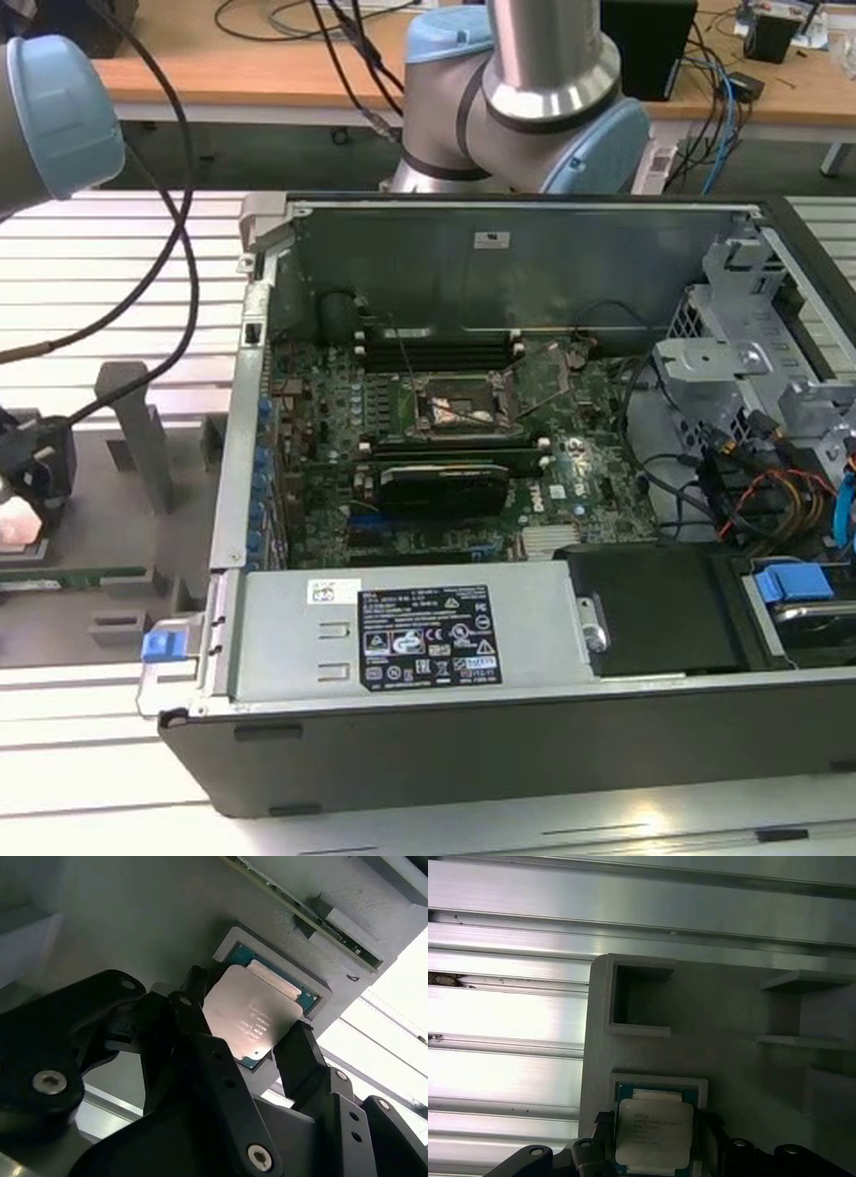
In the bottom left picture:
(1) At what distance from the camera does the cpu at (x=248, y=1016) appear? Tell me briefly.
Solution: Maybe 14.6 centimeters.
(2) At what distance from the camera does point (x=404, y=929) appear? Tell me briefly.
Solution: Maybe 13.7 centimeters.
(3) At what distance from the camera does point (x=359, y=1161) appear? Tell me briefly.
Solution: Maybe 7.1 centimeters.
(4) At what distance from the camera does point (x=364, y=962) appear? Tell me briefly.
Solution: Maybe 12.1 centimeters.
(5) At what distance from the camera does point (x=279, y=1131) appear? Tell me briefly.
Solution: Maybe 7.9 centimeters.
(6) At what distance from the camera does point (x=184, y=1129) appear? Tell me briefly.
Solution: Maybe 7.0 centimeters.
